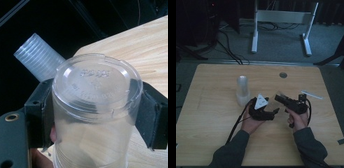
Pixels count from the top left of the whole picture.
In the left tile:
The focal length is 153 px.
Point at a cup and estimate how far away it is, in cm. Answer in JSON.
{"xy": [93, 105], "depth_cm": 7.6}
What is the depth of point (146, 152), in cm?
18.8
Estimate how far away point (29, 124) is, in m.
0.075
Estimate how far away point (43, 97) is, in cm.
7.9
